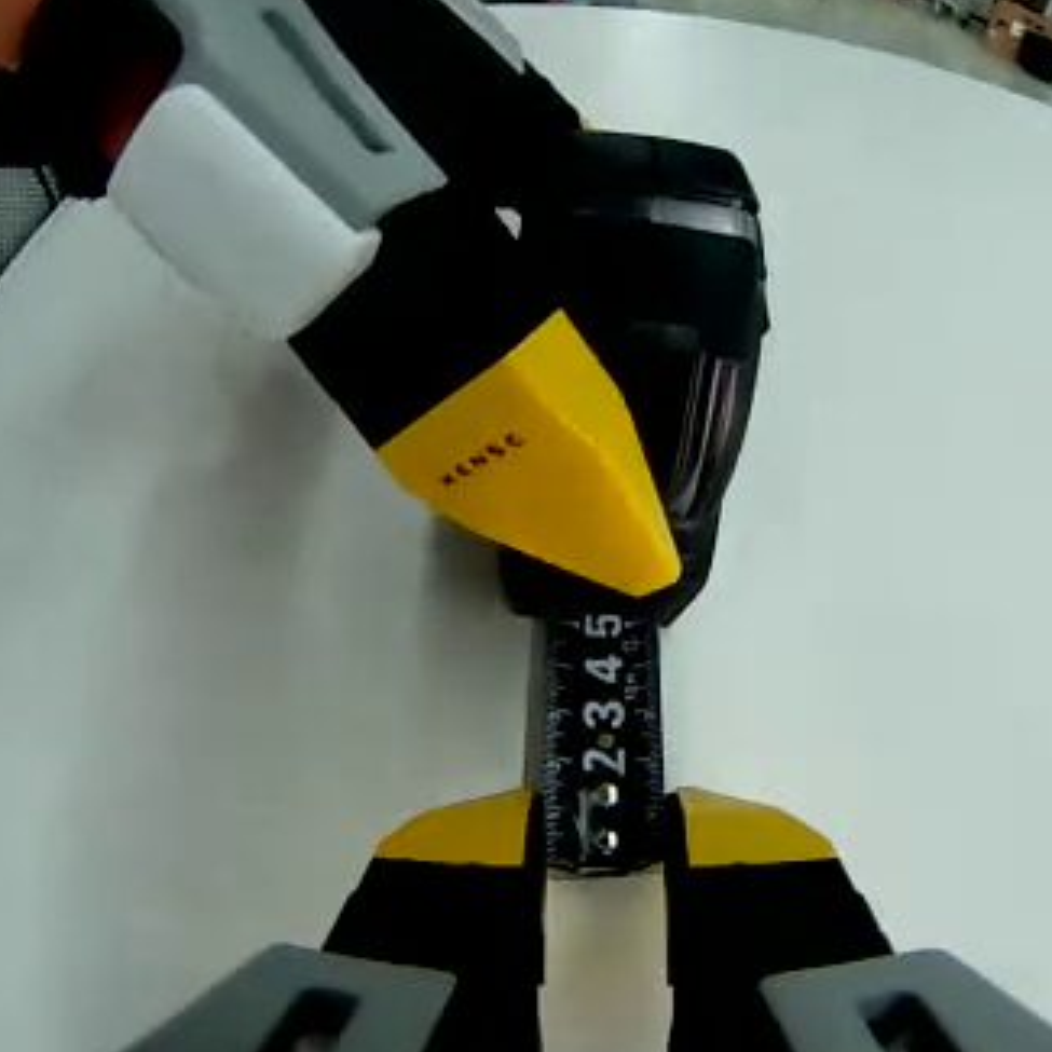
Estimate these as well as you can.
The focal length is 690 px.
### Would you mind estimating how wide the tape measure located at [593, 681] is? Use centimeters.
2.2 cm.

### Please tell me the depth of the tape measure located at [593, 681] as seen from the camera. Use centimeters.
12.6 cm.

